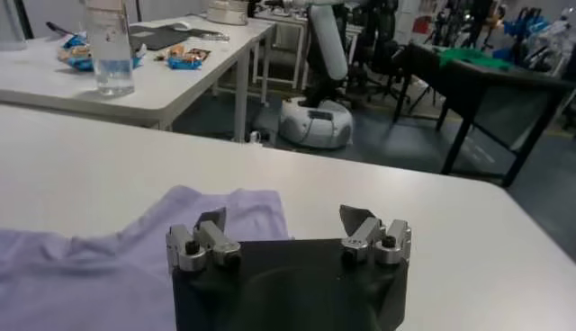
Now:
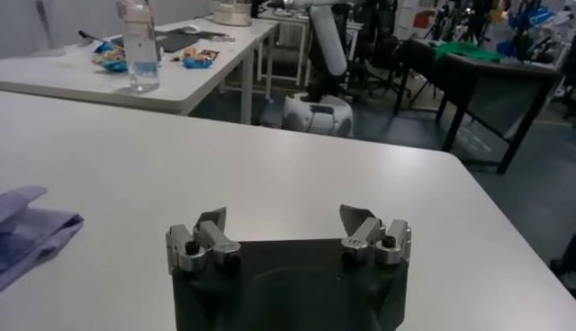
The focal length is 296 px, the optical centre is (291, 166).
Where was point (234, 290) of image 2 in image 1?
on the gripper
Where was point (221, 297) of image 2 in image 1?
on the gripper
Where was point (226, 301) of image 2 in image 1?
on the gripper
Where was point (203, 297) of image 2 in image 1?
on the gripper
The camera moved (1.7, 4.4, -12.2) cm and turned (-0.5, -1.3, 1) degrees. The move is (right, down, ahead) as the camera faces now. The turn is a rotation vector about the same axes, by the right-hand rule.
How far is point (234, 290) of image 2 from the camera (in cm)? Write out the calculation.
In image 1: it moves with the camera, so can't triangulate
Depth ≈ 13.8 cm
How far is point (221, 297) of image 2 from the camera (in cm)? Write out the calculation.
In image 1: it moves with the camera, so can't triangulate
Depth ≈ 13.6 cm
